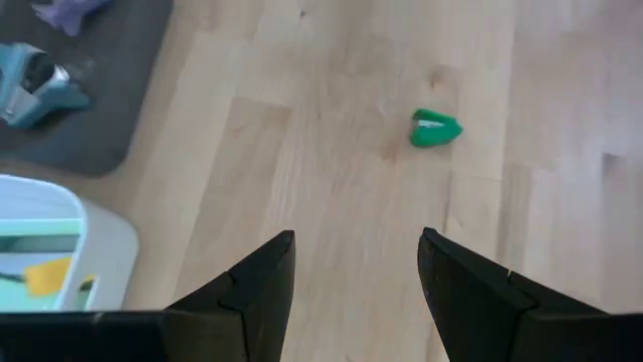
Pushing the white bin at <41, 205> from its right side in the image, would it travel toward the edge or the middle of the photo? The edge
To keep the blue stapler at <38, 91> in the shot while discarding one half, right or left, which half goes? Right
